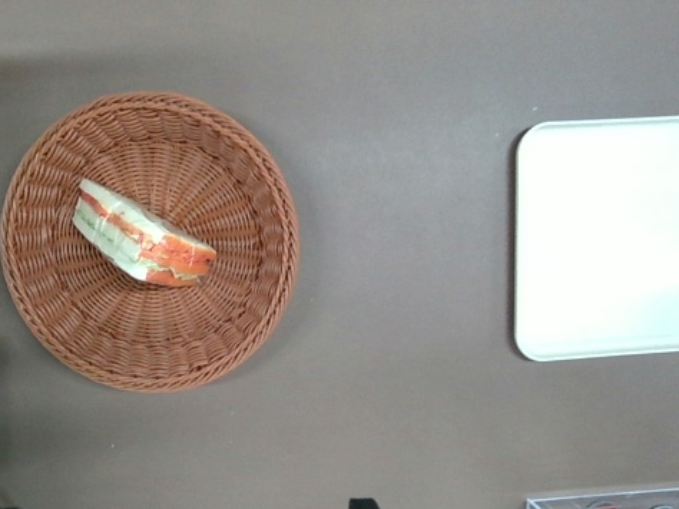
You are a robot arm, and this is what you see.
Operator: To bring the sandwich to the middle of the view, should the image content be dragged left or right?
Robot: right
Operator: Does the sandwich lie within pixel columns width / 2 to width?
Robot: no
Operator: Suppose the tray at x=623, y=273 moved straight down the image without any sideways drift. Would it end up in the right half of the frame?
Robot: yes
